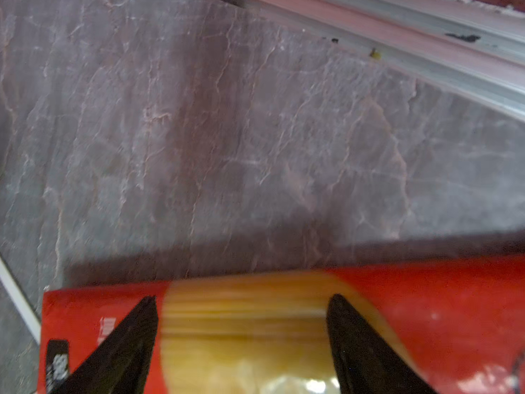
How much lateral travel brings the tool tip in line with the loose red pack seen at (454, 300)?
7.6 cm right

